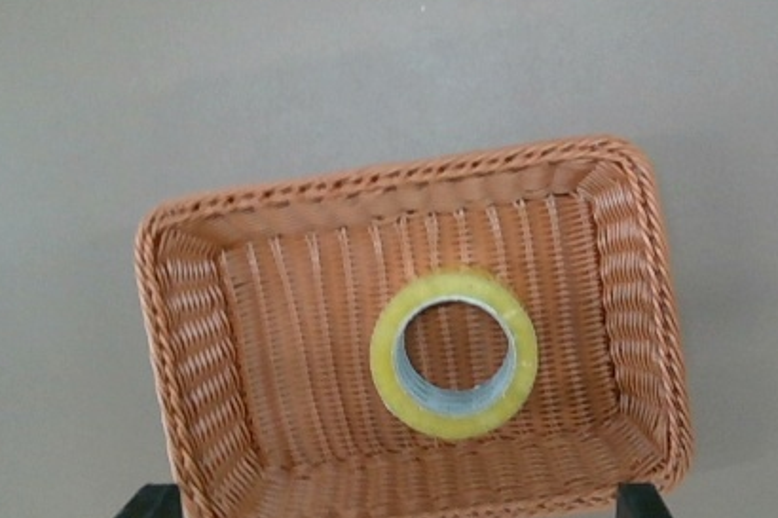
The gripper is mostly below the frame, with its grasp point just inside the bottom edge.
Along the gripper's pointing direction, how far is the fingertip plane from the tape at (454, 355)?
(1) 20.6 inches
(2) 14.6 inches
2
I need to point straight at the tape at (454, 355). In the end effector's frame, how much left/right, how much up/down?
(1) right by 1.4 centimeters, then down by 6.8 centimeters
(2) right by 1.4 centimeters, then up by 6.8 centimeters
1
